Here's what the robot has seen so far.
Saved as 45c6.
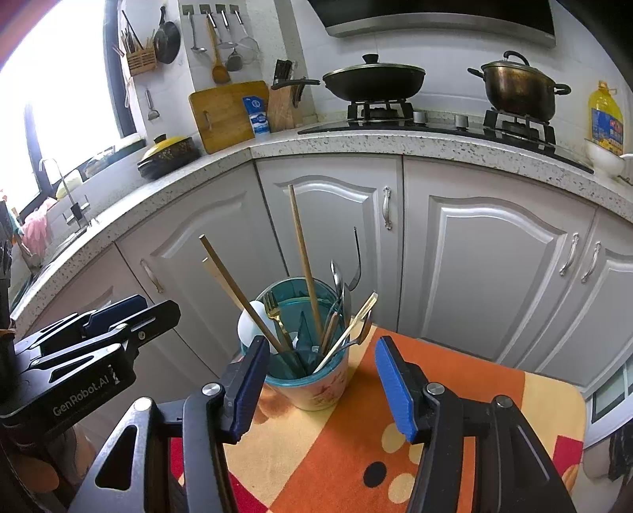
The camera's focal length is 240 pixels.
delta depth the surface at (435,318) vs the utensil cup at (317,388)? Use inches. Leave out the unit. 17.0
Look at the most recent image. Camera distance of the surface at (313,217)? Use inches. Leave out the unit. 27.2
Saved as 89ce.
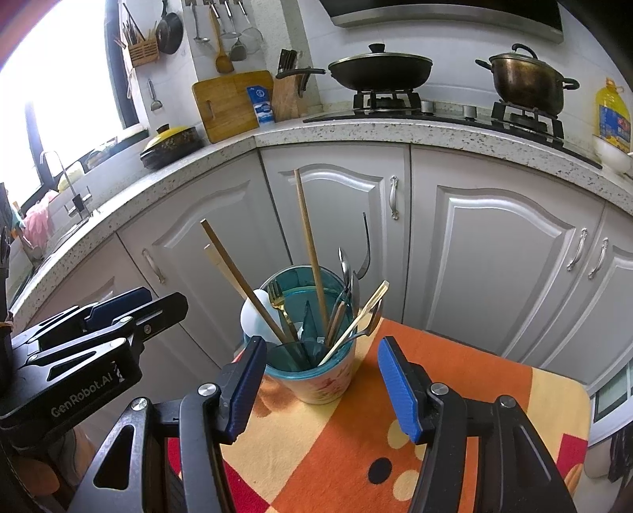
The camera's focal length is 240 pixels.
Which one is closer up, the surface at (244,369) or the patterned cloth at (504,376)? surface at (244,369)
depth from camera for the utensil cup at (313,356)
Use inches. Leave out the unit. 10.8
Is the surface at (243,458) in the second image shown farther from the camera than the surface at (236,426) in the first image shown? yep
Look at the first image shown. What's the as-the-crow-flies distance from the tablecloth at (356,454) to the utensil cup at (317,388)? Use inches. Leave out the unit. 4.5
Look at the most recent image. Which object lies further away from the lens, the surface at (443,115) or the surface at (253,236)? surface at (253,236)
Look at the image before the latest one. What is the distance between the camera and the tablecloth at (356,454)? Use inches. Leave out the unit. 9.5
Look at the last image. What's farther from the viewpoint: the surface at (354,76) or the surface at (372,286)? surface at (372,286)
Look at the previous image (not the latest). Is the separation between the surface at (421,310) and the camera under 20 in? nope
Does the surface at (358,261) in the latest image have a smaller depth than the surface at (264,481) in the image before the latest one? nope
